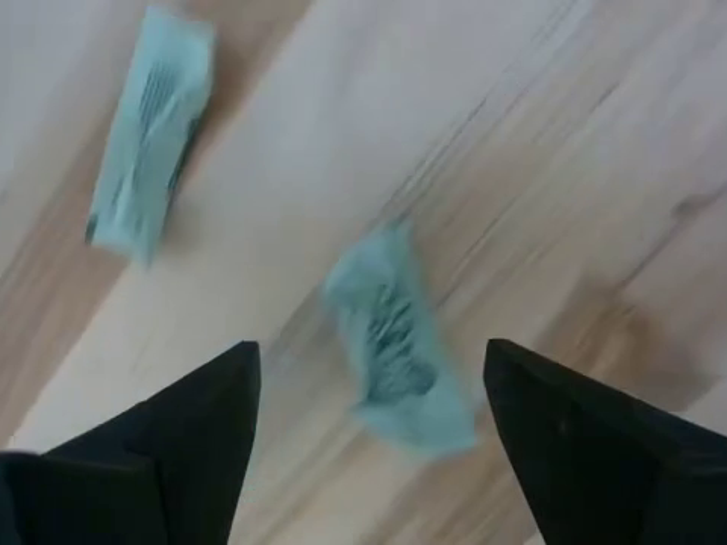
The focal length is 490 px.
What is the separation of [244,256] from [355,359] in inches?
1.56

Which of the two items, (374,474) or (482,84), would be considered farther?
(374,474)

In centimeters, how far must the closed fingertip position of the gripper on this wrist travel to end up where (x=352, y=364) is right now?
2.1

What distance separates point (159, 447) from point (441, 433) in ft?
0.287

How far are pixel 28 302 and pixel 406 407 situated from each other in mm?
113

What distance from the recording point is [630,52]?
4.35 inches

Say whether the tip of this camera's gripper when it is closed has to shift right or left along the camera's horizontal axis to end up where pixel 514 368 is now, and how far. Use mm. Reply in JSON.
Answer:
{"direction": "right", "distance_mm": 25}

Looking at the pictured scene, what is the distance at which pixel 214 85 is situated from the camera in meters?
0.120

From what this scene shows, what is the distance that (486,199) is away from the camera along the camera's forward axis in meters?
0.119

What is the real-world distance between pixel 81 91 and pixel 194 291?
6.0cm

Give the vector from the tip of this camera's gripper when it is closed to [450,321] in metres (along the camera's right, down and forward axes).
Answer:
(0.019, -0.008, 0.015)

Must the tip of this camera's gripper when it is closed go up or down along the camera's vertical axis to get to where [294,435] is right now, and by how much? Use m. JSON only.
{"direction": "down", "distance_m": 0.025}

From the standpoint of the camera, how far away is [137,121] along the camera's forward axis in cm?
12.1

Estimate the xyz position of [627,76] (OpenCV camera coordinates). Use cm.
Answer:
(5.8, -4.3, 11.1)

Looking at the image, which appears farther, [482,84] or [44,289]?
[44,289]

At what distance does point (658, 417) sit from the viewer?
72mm

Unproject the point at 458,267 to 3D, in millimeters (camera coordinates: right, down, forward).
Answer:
(23, -1, 122)

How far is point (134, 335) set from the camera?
13.5 centimetres

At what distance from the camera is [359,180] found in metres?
0.121

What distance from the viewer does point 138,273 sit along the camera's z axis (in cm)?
13.1

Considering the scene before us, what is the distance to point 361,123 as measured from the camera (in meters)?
0.119

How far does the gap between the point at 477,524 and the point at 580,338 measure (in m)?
0.058

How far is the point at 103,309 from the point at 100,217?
26mm

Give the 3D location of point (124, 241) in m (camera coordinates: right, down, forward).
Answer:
(-0.063, -0.008, 0.126)
